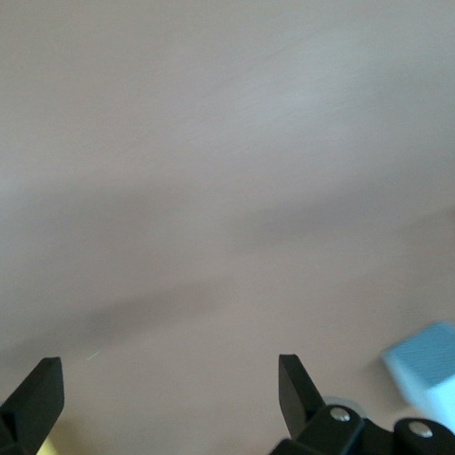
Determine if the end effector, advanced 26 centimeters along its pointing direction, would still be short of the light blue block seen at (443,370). nope
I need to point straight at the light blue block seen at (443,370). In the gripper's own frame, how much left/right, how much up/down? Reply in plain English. The in-plane displacement from the gripper axis to the light blue block seen at (443,370) amounts to 9 inches right and 3 inches down.
